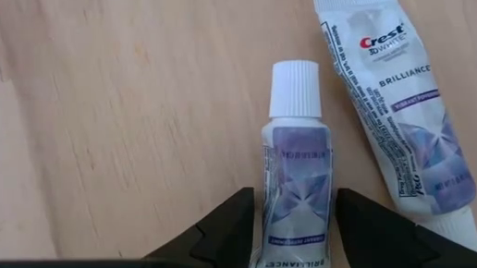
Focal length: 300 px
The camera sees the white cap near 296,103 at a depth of 9.5 cm.
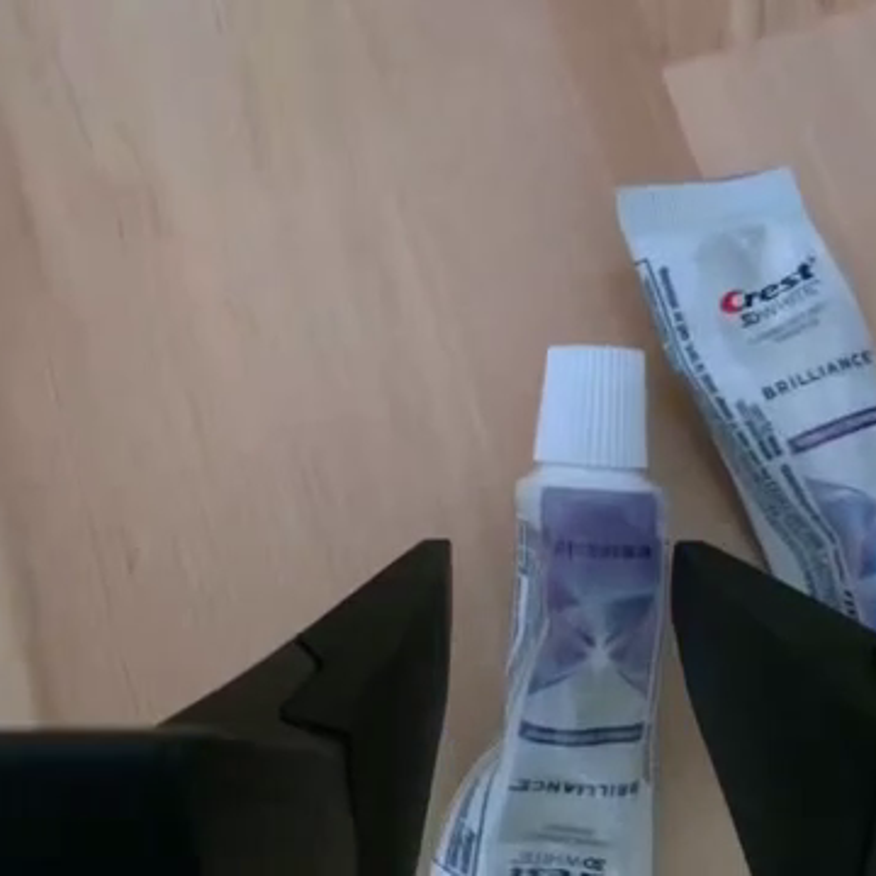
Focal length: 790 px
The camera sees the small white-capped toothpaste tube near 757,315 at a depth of 12.0 cm.
